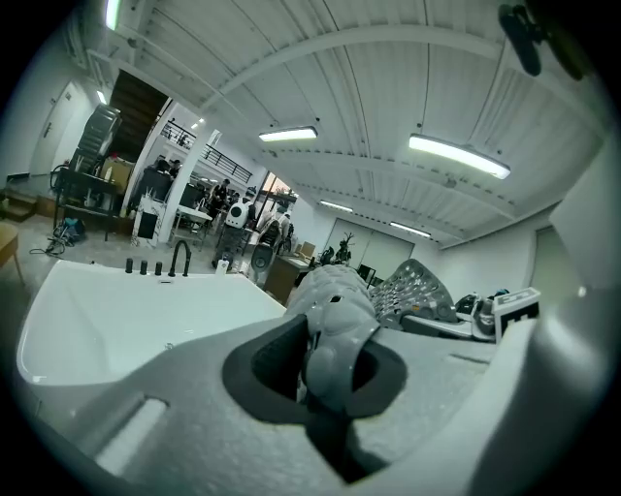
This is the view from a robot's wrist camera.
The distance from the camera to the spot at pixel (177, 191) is 2.018m.
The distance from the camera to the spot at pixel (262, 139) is 2.105m.
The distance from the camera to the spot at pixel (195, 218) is 2.426m.
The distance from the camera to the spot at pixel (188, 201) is 2.467m.
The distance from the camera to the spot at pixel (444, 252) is 3.594m.
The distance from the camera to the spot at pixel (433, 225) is 2.961m.
